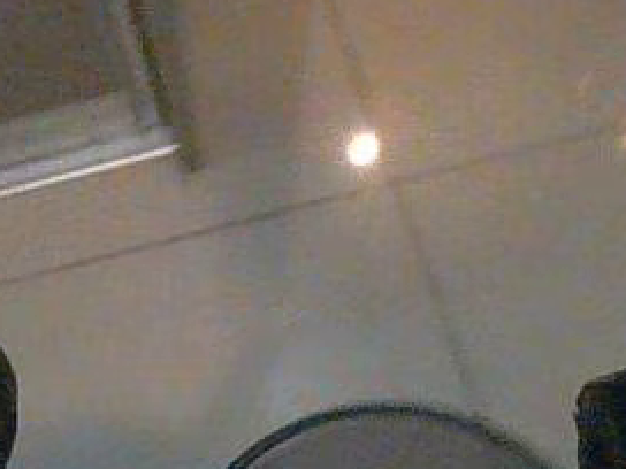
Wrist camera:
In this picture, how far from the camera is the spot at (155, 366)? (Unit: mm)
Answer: That's 815 mm.
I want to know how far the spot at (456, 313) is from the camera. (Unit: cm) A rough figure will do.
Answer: The camera is 84 cm from the spot at (456, 313).
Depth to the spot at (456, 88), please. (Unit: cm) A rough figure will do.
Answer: It's about 94 cm away.
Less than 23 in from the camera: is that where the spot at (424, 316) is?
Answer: No
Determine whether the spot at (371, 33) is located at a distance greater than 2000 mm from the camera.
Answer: No
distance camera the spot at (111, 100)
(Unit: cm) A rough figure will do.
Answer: Roughly 87 cm.
